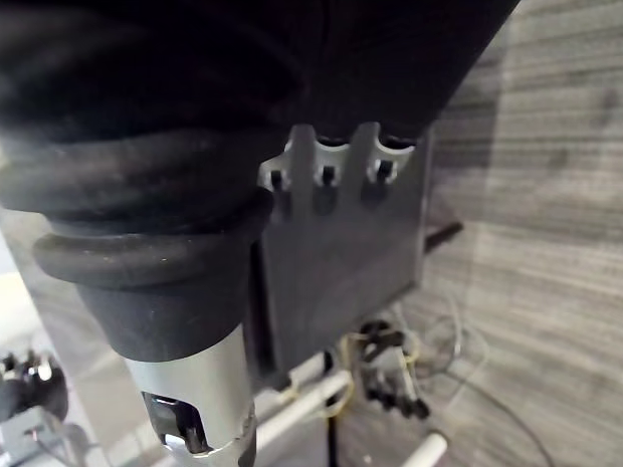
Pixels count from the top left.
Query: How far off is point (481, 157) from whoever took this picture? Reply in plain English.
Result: From the lens, point (481, 157) is about 661 mm away.
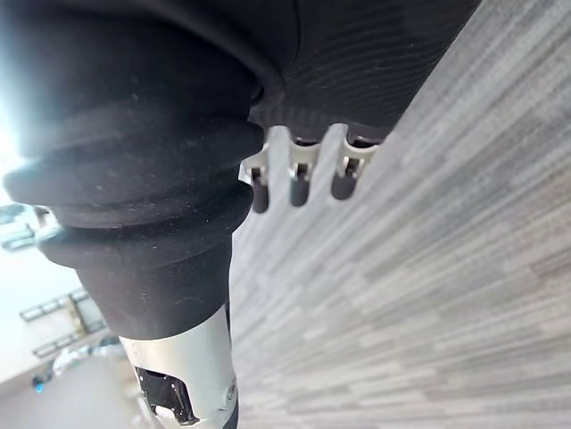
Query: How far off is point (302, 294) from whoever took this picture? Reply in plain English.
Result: From the lens, point (302, 294) is about 1046 mm away.
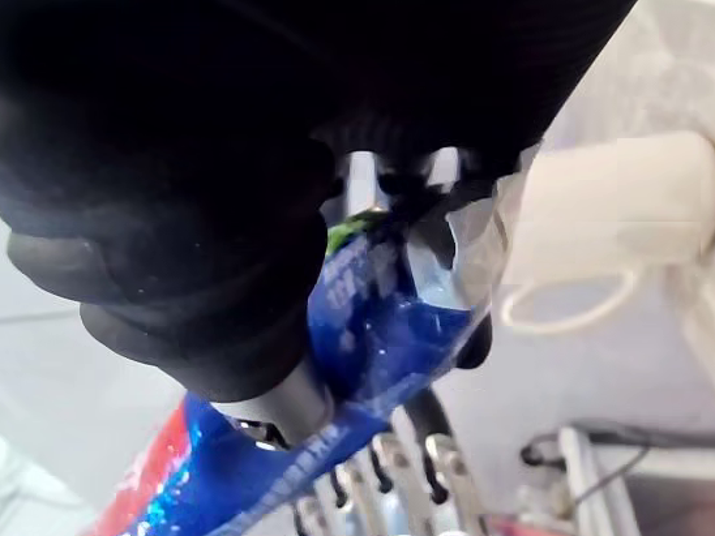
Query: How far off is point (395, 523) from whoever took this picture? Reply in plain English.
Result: From the lens, point (395, 523) is about 150 mm away.
